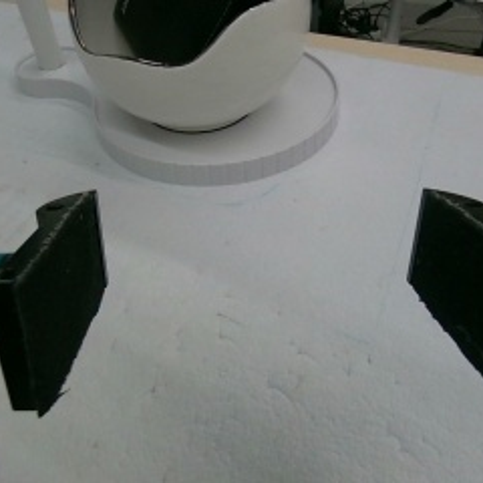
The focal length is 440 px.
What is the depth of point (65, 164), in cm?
27.6
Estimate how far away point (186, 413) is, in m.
0.17
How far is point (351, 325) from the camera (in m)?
0.19
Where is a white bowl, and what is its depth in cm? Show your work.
Pixel: (196, 95)
Edges: (85, 65), (294, 65)
Size in pixels = 294 - 85 = 209 px
Actual size ≈ 11.1 cm
Depth = focal length * actual size / size in pixels = 440 * 11.1 / 209 = 23.4 cm
